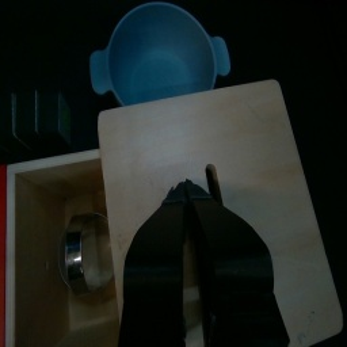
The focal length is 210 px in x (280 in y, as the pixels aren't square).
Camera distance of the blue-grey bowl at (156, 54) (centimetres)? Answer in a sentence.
The distance between the lens and the blue-grey bowl at (156, 54) is 27.5 cm.
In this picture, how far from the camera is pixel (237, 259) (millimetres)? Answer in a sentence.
From the viewpoint of this photo, pixel (237, 259) is 72 mm away.
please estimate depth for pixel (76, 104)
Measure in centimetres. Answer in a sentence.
The depth of pixel (76, 104) is 25.4 cm.
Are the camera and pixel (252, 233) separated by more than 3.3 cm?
Yep.
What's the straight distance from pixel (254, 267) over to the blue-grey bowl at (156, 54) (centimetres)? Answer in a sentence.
A string stretched from pixel (254, 267) to the blue-grey bowl at (156, 54) would measure 25.1 cm.
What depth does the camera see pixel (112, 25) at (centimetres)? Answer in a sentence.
Measured from the camera, pixel (112, 25) is 27.6 cm away.
